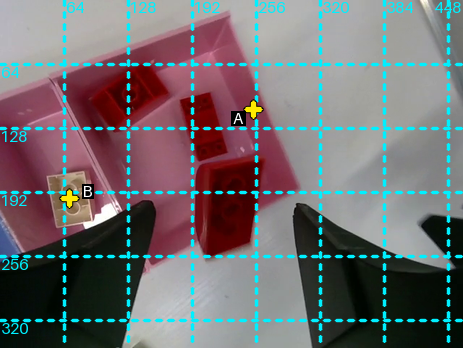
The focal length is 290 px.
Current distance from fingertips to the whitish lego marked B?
179 mm.

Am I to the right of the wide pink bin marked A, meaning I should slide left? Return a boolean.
False

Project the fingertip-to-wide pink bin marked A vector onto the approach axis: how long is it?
141 mm.

